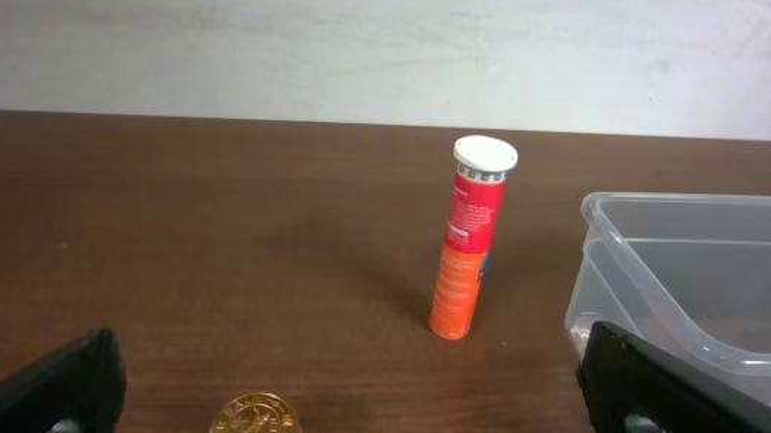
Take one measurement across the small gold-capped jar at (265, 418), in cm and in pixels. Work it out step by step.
True span: about 3.6 cm
Edges: (214, 418), (296, 418)
Span in pixels = 296 - 214 = 82 px
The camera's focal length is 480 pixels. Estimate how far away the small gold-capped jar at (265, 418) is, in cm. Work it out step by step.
Depth = focal length * true span / span in pixels = 480 * 3.6 / 82 = 21.1 cm
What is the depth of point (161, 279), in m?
0.358
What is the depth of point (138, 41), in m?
0.576
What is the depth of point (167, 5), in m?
0.556
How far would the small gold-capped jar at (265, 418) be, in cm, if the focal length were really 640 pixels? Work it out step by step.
Depth = focal length * true span / span in pixels = 640 * 3.6 / 82 = 28.1 cm
